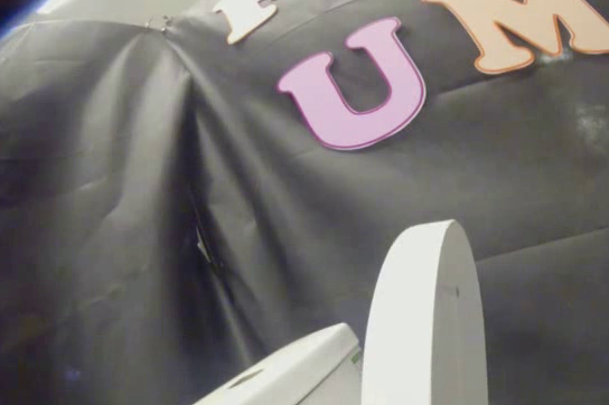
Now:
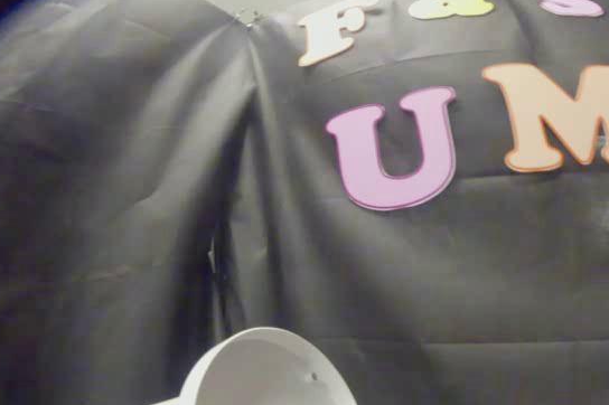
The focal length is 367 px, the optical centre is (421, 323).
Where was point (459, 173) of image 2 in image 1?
[432, 91]
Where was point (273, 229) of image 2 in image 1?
[257, 199]
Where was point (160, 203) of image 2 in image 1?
[129, 210]
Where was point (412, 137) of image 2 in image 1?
[371, 70]
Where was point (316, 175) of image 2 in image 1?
[283, 135]
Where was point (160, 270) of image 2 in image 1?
[153, 270]
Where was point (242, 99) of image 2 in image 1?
[180, 90]
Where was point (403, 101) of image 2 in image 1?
[349, 41]
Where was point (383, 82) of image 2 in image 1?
[321, 31]
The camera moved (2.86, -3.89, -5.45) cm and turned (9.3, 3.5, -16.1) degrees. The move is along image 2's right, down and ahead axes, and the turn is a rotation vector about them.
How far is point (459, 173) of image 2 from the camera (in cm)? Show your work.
Match in image 1: (432, 91)
Lens distortion: too large to triangulate
Depth by eye ≈ 72.7 cm
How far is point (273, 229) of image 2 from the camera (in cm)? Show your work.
Match in image 1: (257, 199)
Lens distortion: too large to triangulate
Depth by eye ≈ 80.6 cm
